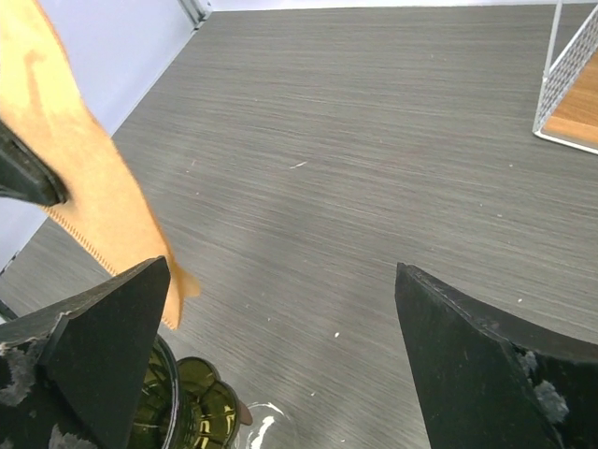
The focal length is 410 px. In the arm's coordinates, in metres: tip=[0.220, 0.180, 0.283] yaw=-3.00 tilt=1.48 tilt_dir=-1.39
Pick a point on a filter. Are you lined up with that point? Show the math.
Filter: at (76, 179)
Spot straight below the gripper: (403, 404)
Error right in the picture: about -0.075 m
Error up in the picture: about 0.039 m
Picture right, in the arm's axes = (cos(yaw), sin(yaw)) = (cos(-3.00), sin(-3.00)) = (-0.990, -0.141)
Picture up, in the arm's axes = (-sin(yaw), cos(yaw)) = (0.141, -0.990)
Move = error right * picture right + error up * picture up = -0.075 * (-0.990, -0.141) + 0.039 * (0.141, -0.990) = (0.080, -0.028) m
Target = tip + move = (0.220, 0.180) + (0.080, -0.028) = (0.300, 0.152) m
Distance to move = sqrt(0.080^2 + (-0.028)^2) = 0.085 m
Lined up (within 0.02 m)? 0.085 >= 0.02, so no
